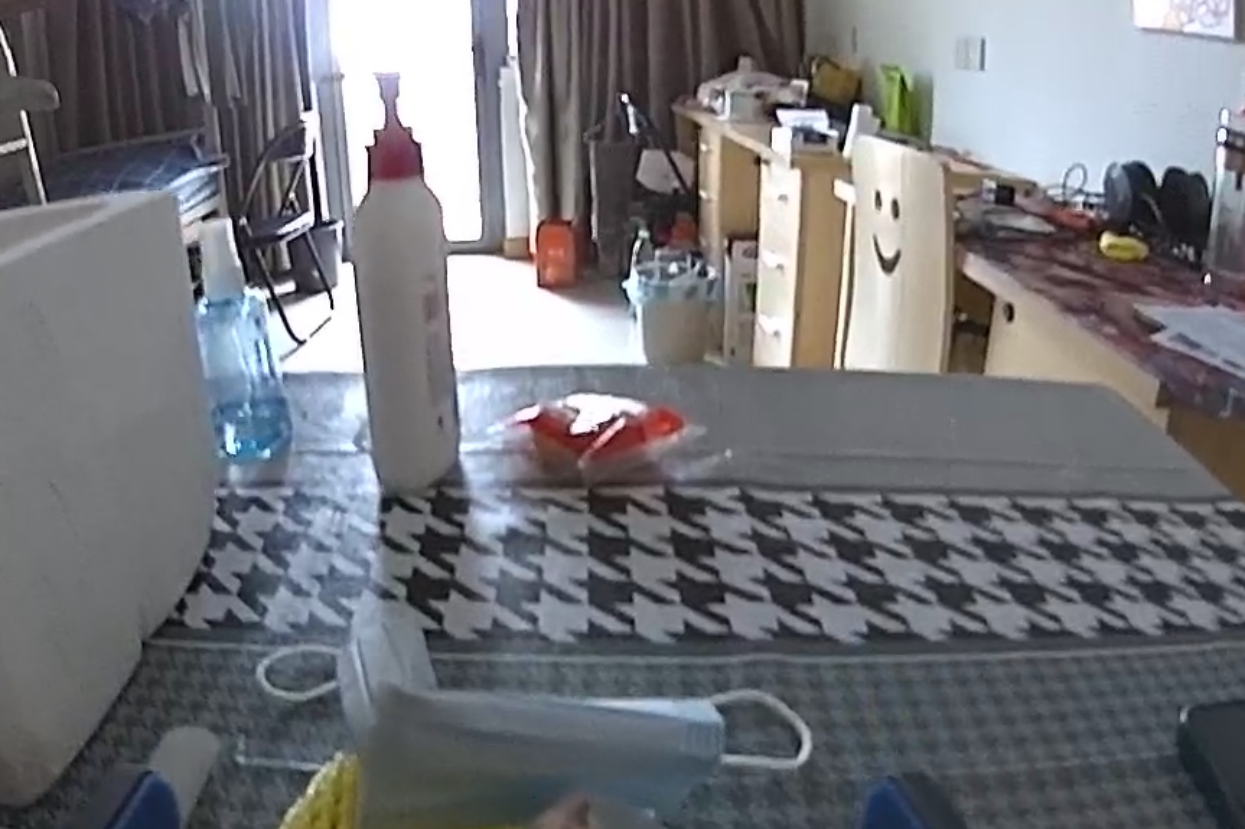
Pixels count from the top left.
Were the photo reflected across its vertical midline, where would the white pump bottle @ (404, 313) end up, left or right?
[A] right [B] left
A
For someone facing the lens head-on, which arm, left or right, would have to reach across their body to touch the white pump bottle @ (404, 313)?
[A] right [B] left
B
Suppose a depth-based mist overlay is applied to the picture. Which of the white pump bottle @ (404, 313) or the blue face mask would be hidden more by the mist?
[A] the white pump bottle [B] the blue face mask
A
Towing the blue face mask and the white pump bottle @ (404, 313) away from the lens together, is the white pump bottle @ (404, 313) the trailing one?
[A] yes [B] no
B
